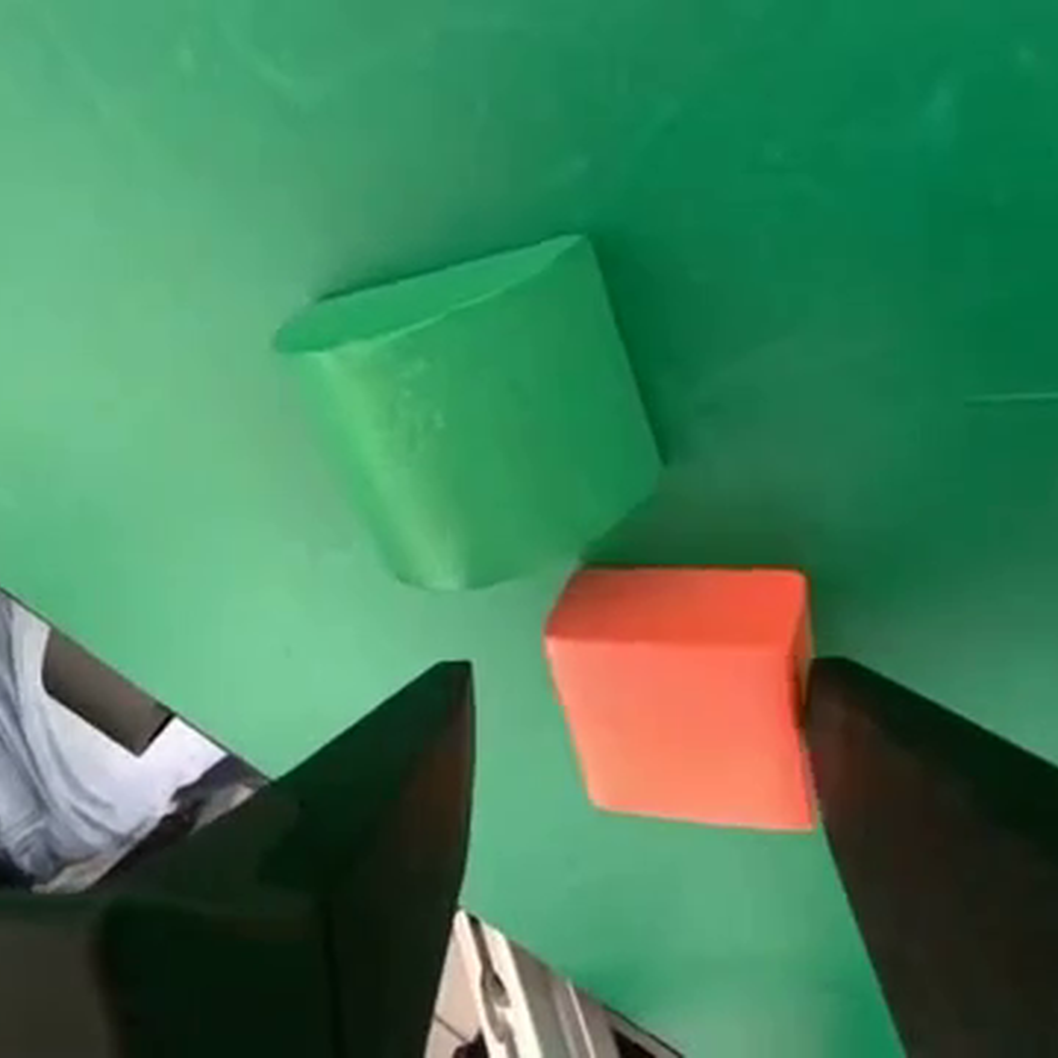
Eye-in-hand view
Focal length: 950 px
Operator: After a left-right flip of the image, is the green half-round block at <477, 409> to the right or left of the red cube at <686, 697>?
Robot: right
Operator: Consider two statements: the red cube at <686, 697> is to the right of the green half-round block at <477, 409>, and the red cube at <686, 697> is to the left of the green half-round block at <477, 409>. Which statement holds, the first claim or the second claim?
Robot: the first claim
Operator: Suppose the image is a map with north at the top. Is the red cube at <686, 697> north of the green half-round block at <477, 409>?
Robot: no
